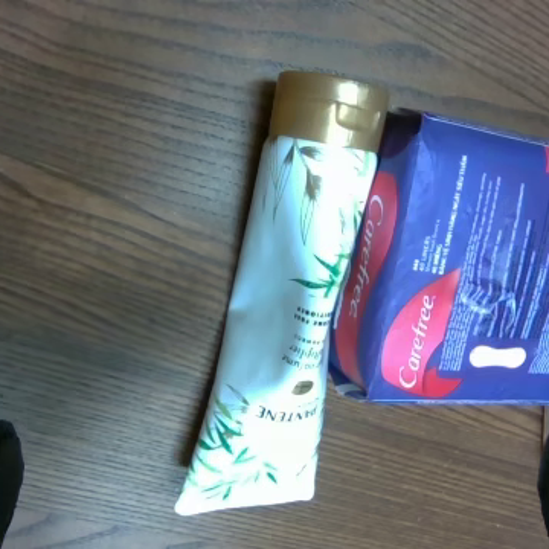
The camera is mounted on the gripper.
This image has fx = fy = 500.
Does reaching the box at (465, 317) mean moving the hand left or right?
right
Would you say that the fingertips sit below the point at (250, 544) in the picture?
no
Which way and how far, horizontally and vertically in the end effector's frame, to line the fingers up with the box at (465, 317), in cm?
8.2 centimetres to the right, 3.6 centimetres down
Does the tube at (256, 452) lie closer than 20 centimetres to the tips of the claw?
yes
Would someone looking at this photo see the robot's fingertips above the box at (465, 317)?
no
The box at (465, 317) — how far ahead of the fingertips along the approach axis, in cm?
11.0 centimetres
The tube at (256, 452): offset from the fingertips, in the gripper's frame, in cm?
0.7 centimetres to the left, 10.1 centimetres down, 9.8 centimetres forward
